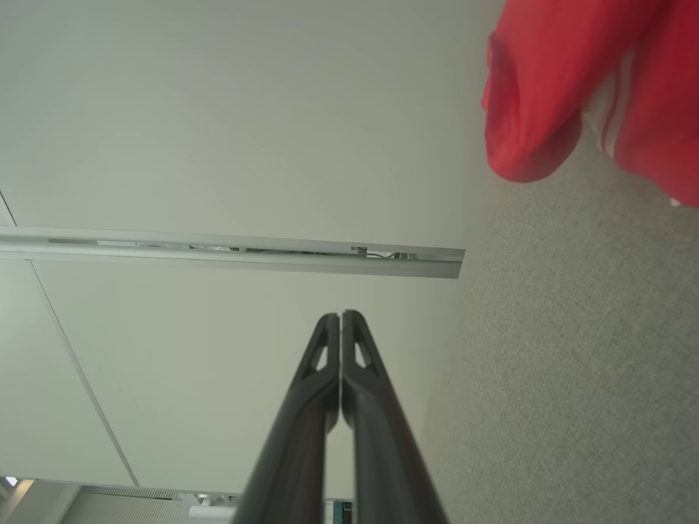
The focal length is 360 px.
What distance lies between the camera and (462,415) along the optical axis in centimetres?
38.8

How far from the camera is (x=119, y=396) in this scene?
100.8cm

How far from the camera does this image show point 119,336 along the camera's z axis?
913 mm

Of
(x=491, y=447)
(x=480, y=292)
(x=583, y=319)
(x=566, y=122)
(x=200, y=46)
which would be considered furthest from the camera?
(x=200, y=46)

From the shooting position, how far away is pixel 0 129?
69.0 centimetres

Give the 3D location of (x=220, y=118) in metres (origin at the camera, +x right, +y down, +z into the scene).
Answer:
(-0.241, -0.268, 0.680)

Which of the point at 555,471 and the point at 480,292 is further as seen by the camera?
the point at 480,292

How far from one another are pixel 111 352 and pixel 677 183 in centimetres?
114.5

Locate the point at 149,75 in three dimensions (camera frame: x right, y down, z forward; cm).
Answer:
(-35.9, -33.5, 64.9)

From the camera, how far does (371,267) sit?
817mm

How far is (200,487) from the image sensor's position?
118.9 cm

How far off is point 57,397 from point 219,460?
1.738 feet

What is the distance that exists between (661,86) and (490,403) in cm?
26.5

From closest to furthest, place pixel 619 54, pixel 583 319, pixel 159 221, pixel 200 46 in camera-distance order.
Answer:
pixel 619 54 < pixel 583 319 < pixel 200 46 < pixel 159 221

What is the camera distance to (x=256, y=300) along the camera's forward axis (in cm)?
85.7

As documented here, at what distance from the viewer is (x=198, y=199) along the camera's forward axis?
75.3cm

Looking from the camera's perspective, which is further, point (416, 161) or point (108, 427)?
point (108, 427)

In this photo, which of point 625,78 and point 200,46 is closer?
point 625,78

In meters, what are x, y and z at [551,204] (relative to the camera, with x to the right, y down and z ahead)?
(0.142, -0.041, 0.260)

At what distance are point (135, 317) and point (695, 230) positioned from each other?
101.9cm

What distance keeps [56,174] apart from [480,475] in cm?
92.3

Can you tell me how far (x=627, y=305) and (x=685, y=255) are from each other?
0.04 metres

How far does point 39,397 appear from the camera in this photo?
101.7cm
